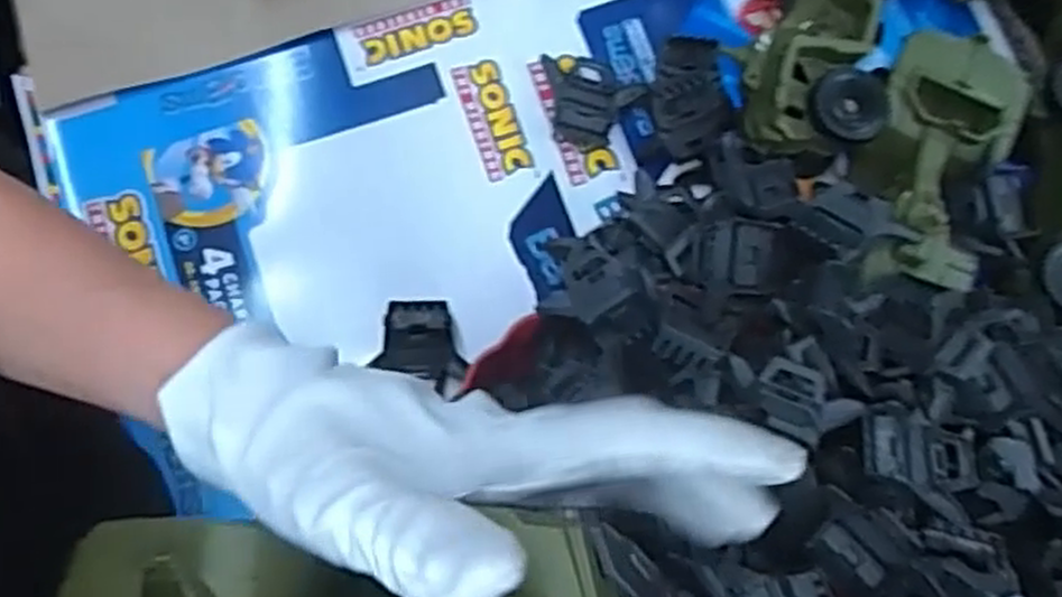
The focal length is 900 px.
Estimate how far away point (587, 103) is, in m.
0.573
